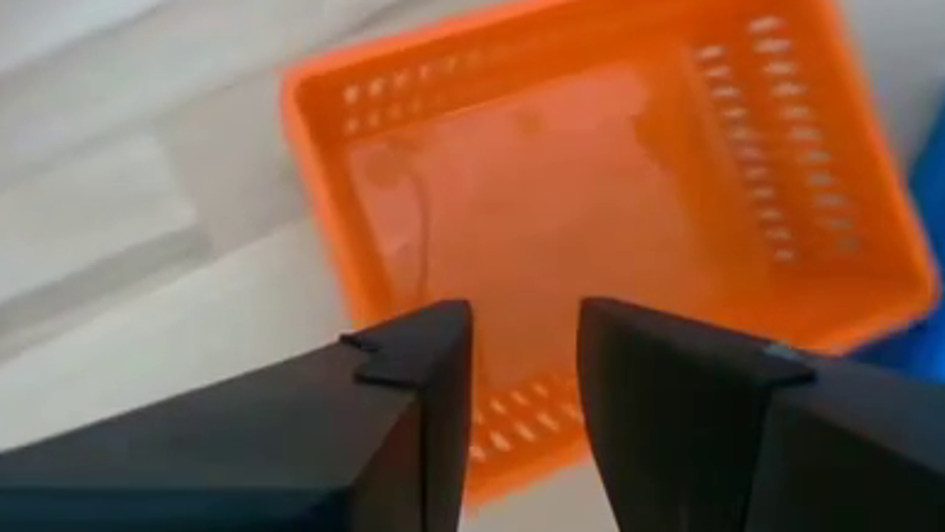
(1) distance from camera to the orange basket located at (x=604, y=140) in centimeters? Digits only.
Solution: 27.0
(2) Determine whether the gripper is lined up with the orange basket to a tolerance of 2 cm. Answer yes or no.
Solution: No.
